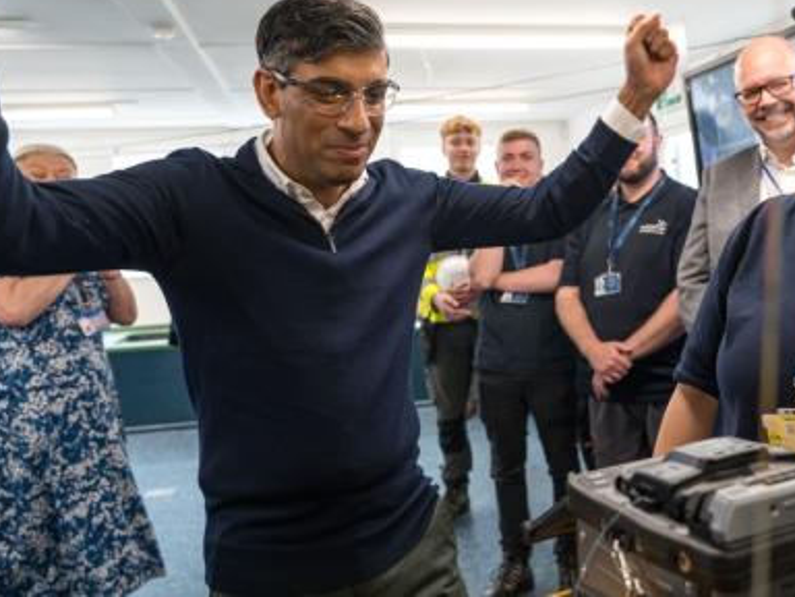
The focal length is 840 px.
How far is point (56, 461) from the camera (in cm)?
186.1
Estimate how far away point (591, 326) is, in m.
2.153
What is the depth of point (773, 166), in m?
1.831
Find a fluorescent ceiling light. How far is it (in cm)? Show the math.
Location: (506, 40)
Edge pixels: (388, 40), (624, 40)
Size in pixels = 624 − 388 = 236 px
Physical size ≈ 122.8 cm
Distance = focal length × physical size ÷ size in pixels = 840 × 122.8 ÷ 236 = 437.1 cm
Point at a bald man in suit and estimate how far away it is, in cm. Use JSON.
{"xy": [752, 164], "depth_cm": 187.2}
